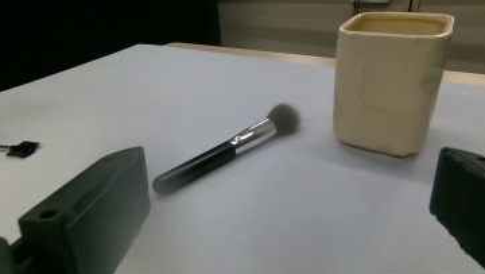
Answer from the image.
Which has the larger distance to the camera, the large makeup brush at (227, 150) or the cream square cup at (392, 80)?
The large makeup brush
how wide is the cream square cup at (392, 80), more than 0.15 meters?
No
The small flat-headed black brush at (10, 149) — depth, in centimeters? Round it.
33 centimeters
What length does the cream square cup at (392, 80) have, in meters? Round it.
0.13 meters
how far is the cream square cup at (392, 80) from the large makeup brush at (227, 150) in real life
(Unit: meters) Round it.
0.15 meters
